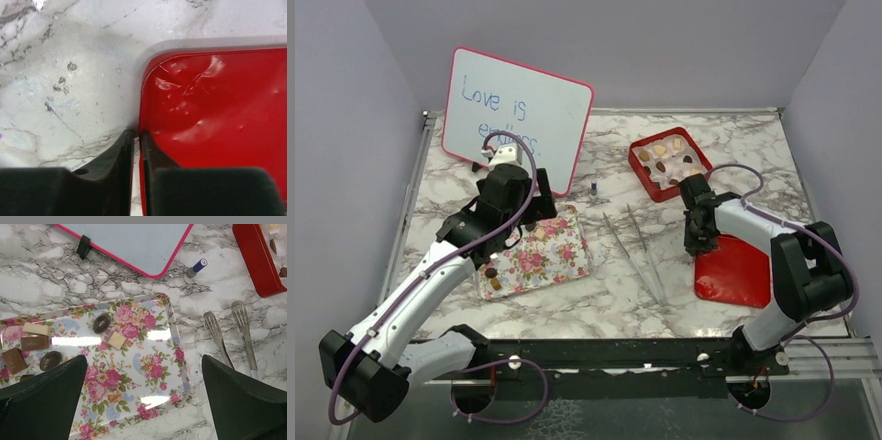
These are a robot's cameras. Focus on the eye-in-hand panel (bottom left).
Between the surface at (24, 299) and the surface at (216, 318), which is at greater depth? surface at (216, 318)
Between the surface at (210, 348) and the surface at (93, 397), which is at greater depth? surface at (210, 348)
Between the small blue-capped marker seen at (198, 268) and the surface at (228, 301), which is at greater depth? surface at (228, 301)
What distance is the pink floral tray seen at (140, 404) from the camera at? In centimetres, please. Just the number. 34.4
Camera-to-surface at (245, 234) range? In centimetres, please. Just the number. 39.4
